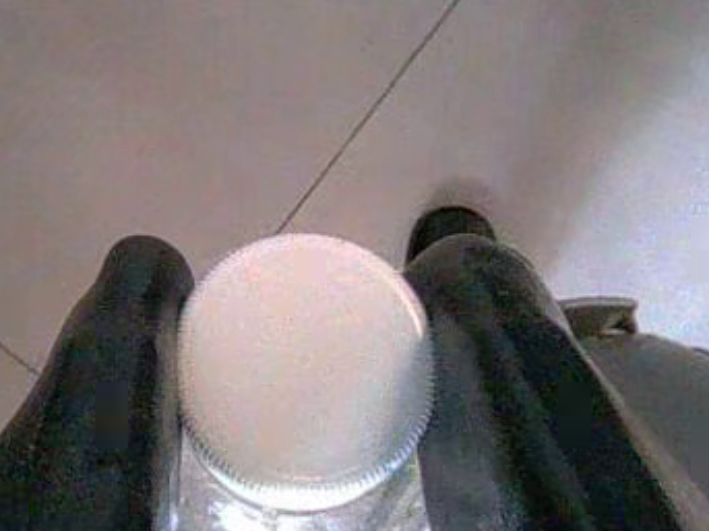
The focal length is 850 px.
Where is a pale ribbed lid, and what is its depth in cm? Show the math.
Location: (306, 368)
Edges: (305, 234), (305, 509)
Size in the image = 509 - 234 = 275 px
Real size ≈ 2.8 cm
Depth = focal length * real size / size in the image = 850 * 2.8 / 275 = 8.7 cm
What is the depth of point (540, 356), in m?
0.076
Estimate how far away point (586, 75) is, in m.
0.607
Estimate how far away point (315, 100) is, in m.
0.636
